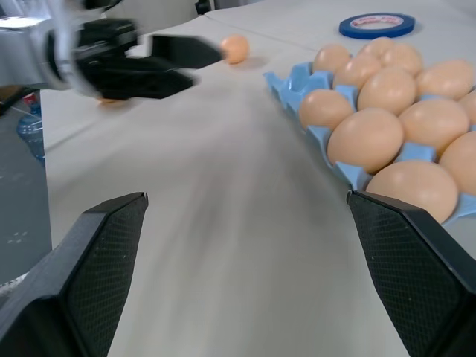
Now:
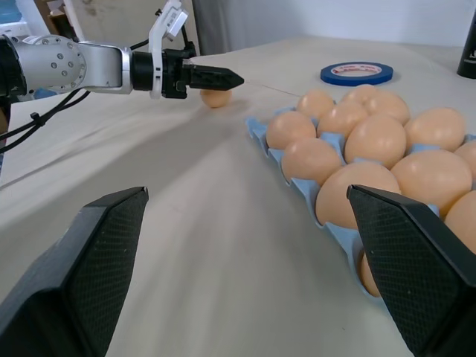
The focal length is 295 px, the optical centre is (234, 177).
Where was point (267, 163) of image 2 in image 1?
[285, 114]
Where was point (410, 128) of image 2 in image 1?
[421, 79]
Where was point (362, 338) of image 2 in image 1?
[361, 251]
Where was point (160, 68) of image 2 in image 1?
moved
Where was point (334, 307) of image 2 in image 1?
[340, 229]
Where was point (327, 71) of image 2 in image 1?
[346, 24]
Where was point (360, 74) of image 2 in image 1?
[380, 26]
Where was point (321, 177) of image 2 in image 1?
[334, 123]
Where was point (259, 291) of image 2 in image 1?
[278, 218]
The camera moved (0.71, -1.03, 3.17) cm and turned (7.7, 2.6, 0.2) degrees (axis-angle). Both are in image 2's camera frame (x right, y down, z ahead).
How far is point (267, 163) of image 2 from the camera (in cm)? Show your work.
In image 1: (285, 114)
Lens distortion: small
Without the rotation = (285, 114) rotated by (-7.7, -2.6, -0.2) degrees = (270, 155)
Parallax in y = 155 - 163 = -8 px, too small to triangulate
Depth ≈ 29.2 cm
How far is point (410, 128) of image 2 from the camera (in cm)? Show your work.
In image 1: (421, 79)
Lens distortion: small
Without the rotation = (421, 79) rotated by (-7.7, -2.6, -0.2) degrees = (397, 123)
Parallax in x = 397 - 410 = -13 px
Pixels from centre = 397 - 234 = 163 px
Depth = (focal length · move right - pixels from centre · move ahead) / parallax = (295 · 0.71 - 163 · 3.17) / (-13) = (209.45 - 516.71) / (-13) = -307.26 / (-13) = 23.6 cm
